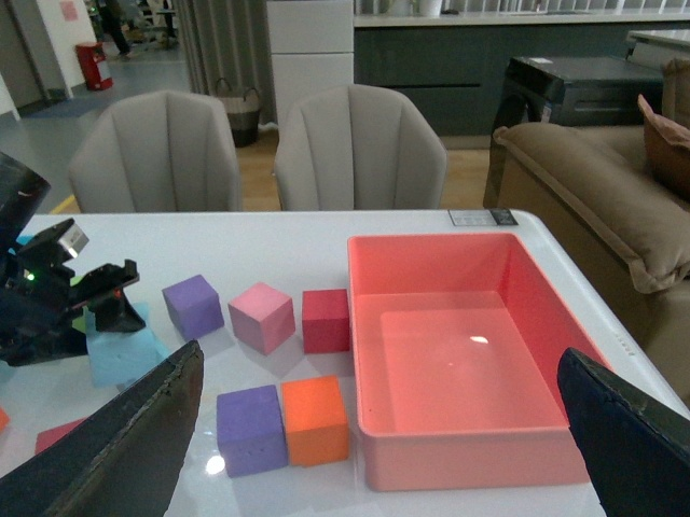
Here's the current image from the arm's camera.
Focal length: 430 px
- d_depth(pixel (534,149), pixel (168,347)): 35.7 inches
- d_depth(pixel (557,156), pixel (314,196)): 8.1 inches
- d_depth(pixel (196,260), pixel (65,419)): 11.3 inches
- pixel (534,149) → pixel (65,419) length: 59.8 inches
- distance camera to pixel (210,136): 43.4 inches
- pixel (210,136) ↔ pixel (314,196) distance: 12.1 inches
